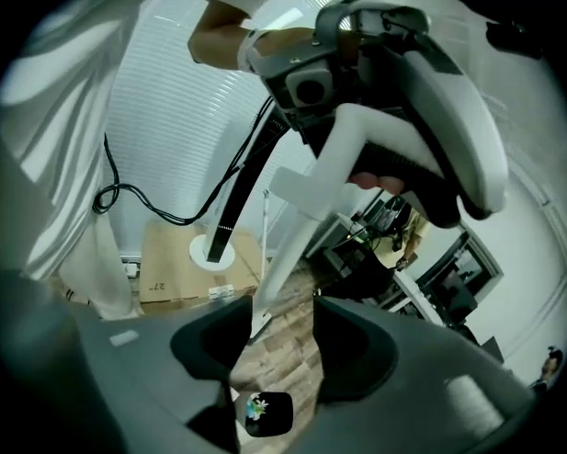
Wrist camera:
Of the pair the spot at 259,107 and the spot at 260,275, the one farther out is the spot at 260,275.
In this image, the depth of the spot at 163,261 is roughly 490 millimeters.
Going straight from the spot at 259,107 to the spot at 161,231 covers 792 millimeters.
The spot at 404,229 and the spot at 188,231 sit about 1519 millimeters from each other.
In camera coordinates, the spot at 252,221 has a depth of 1042 millimeters.
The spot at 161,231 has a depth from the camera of 581 millimeters.
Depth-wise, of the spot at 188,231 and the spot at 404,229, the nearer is the spot at 188,231.
